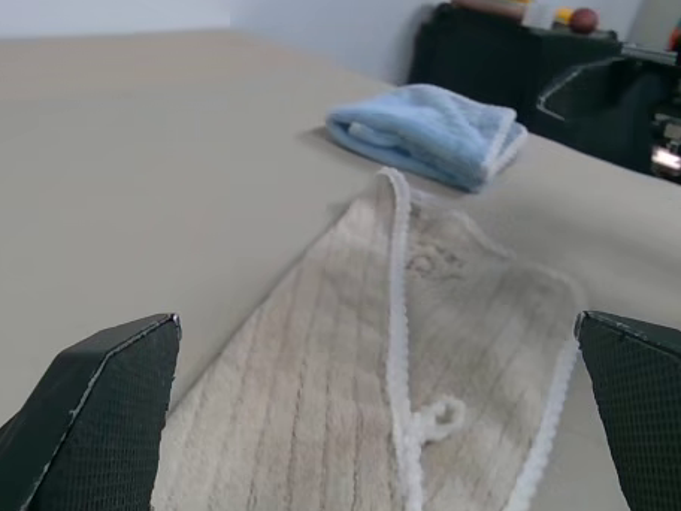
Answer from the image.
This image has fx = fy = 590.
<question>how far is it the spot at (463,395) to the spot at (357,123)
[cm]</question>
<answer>33.0</answer>
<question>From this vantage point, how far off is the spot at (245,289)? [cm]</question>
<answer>31.1</answer>
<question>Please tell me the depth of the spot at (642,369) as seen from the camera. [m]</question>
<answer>0.082</answer>
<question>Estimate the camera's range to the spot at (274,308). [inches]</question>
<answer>11.6</answer>
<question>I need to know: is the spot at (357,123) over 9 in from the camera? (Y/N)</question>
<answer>Y</answer>
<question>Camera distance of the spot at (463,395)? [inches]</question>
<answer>10.2</answer>
